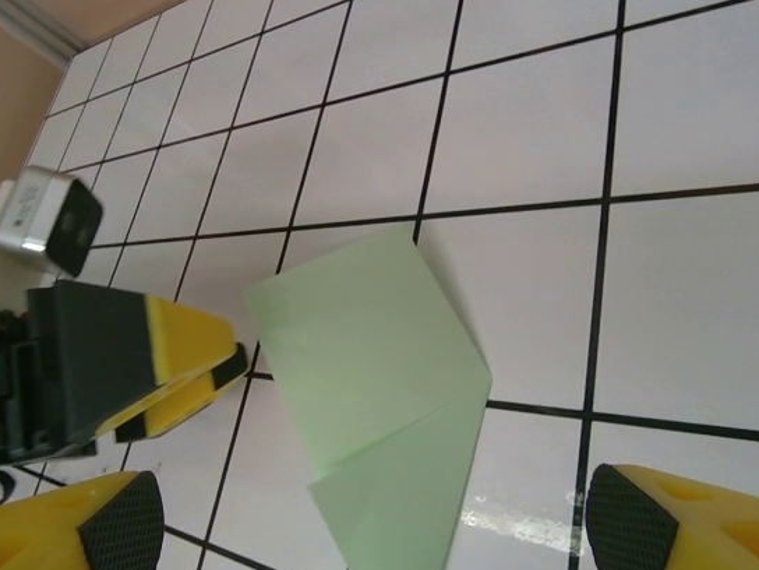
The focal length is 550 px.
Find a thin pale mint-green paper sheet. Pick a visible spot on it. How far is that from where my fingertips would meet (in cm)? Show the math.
Where the fingertips would meet: pixel (374, 498), depth ≈ 9.3 cm
Thin pale mint-green paper sheet: pixel (382, 376), depth ≈ 28.4 cm
Ahead = object depth - fingertip depth = 28.4 - 9.3 = 19.1 cm
Right of the fingertips ≈ 0.9 cm
Down from the fingertips ≈ 0.7 cm
Distance = √(ahead² + right² + down²) = √(19.1² + 0.9² + 0.7²) = 19.1 cm
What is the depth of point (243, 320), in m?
0.364
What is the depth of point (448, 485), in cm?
24.9
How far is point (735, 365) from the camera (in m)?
0.205
